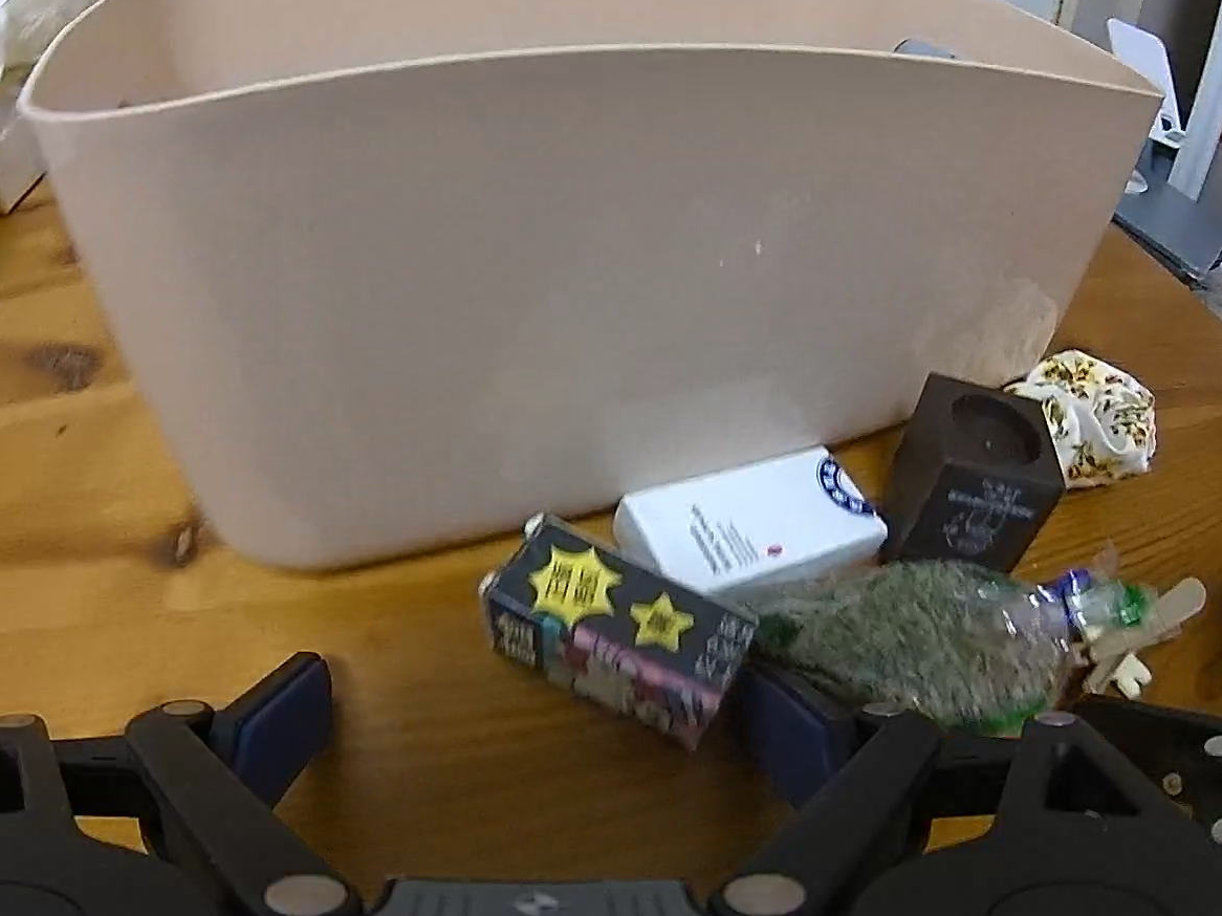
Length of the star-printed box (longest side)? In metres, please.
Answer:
0.050
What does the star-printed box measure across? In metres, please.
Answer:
0.029
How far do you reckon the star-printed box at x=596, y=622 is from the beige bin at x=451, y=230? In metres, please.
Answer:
0.075
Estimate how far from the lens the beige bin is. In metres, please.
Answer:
0.114
